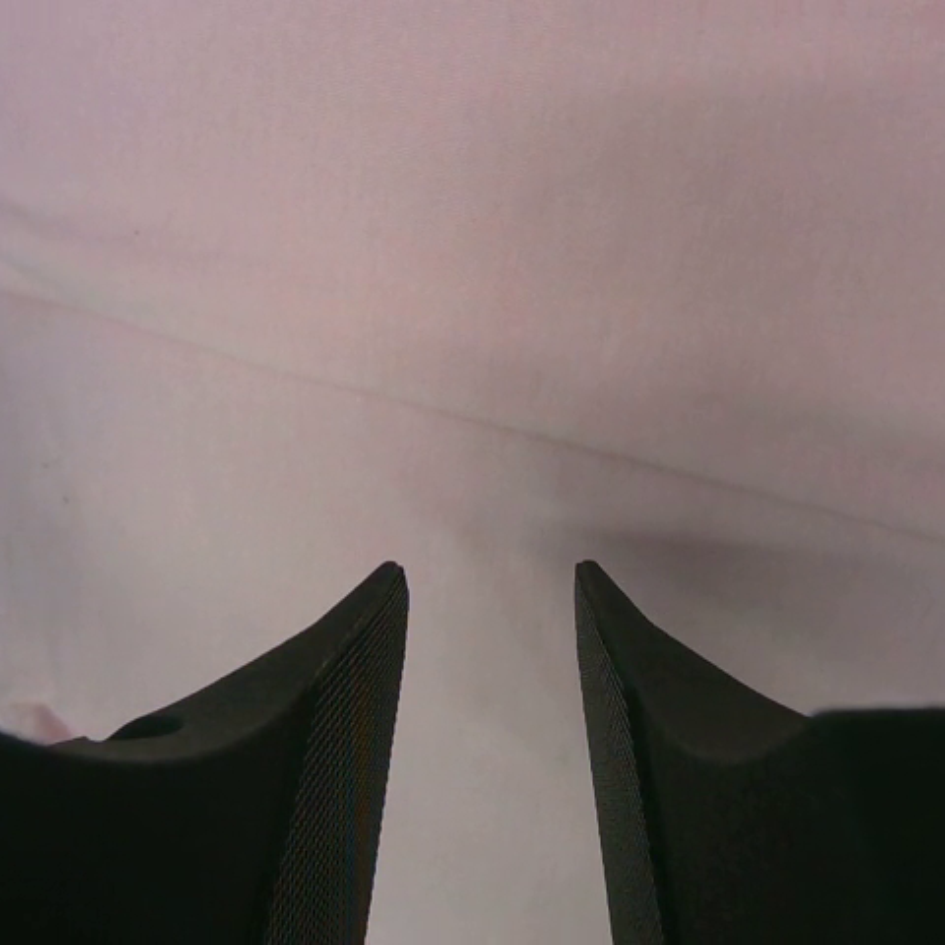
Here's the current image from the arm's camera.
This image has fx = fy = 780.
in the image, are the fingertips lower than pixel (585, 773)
no
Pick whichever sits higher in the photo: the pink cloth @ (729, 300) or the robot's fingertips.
the pink cloth @ (729, 300)
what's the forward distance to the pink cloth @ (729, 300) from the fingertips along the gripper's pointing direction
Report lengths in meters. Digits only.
0.037
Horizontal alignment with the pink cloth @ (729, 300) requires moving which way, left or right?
right
